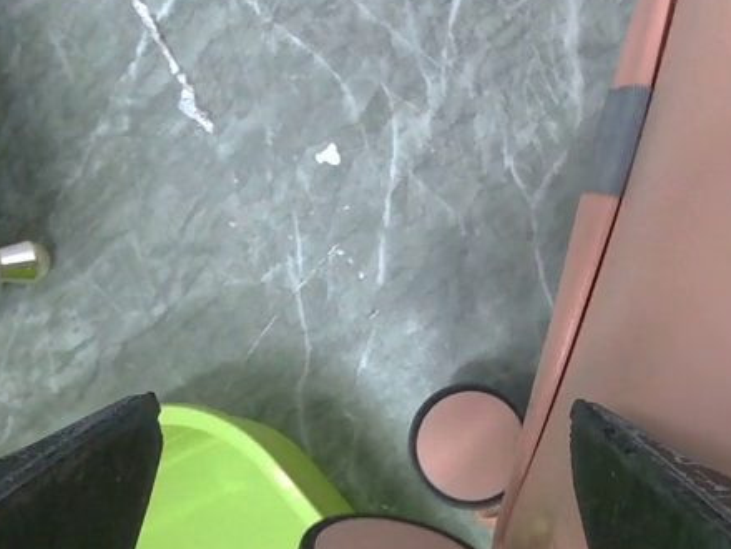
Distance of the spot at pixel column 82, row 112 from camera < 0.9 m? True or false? true
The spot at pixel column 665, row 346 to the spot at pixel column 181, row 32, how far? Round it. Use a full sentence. A string stretched from the spot at pixel column 665, row 346 to the spot at pixel column 181, row 32 would measure 0.32 m.
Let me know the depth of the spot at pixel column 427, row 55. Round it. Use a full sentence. The z-distance from the camera to the spot at pixel column 427, row 55 is 0.35 m.
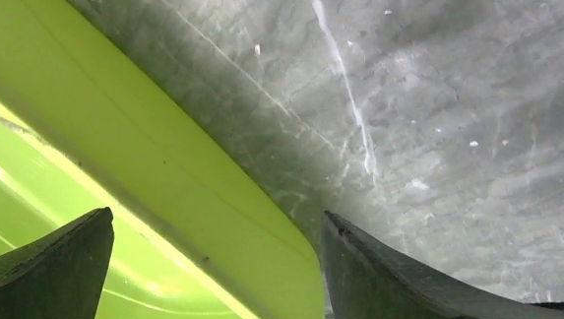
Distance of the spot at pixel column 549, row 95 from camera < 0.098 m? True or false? false
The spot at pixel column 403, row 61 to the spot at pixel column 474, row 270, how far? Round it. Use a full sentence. A string stretched from the spot at pixel column 403, row 61 to the spot at pixel column 474, row 270 would measure 0.14 m.
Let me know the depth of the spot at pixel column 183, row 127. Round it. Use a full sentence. The z-distance from the camera to the spot at pixel column 183, row 127 is 0.21 m.
